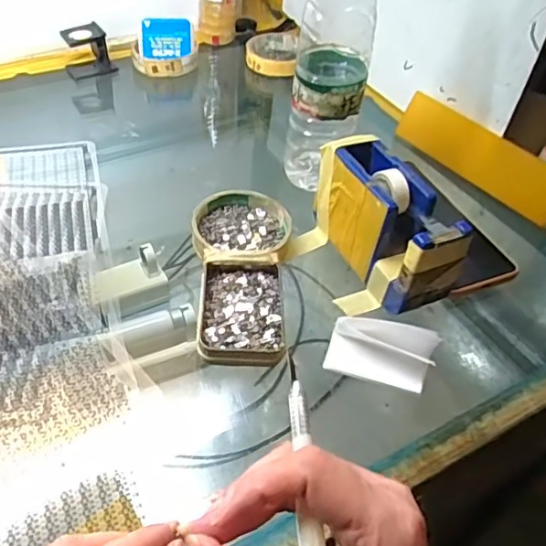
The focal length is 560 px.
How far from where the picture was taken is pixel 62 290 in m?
0.415

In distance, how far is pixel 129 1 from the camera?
2.388ft

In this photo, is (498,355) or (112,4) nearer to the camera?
(498,355)

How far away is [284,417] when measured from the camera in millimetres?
588

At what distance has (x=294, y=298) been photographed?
26.59 inches

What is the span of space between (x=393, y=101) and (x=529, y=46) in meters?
0.191

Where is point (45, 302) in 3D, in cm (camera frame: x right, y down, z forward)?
(-16.8, 2.2, 40.5)

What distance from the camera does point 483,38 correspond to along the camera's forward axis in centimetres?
54.0

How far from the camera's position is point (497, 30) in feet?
1.713

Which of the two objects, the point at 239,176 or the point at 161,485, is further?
the point at 239,176

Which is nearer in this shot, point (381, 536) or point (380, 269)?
point (381, 536)

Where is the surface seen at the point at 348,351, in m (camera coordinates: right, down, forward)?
(0.053, 0.056, 0.404)

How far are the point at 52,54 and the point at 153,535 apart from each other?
668 millimetres

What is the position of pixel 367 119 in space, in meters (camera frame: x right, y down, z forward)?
(0.114, -0.187, 0.685)

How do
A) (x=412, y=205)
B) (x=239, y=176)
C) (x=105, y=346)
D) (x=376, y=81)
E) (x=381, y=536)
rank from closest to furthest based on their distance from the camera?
1. (x=381, y=536)
2. (x=105, y=346)
3. (x=412, y=205)
4. (x=376, y=81)
5. (x=239, y=176)

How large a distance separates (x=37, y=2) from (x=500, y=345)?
70.1 centimetres

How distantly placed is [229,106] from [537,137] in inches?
17.95

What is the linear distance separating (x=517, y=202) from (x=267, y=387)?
0.306m

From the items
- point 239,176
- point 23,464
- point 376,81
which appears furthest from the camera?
point 239,176

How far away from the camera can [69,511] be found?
0.303 meters

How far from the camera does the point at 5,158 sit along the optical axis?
527 millimetres

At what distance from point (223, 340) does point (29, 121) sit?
52.5cm

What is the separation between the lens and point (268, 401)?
58.9 cm
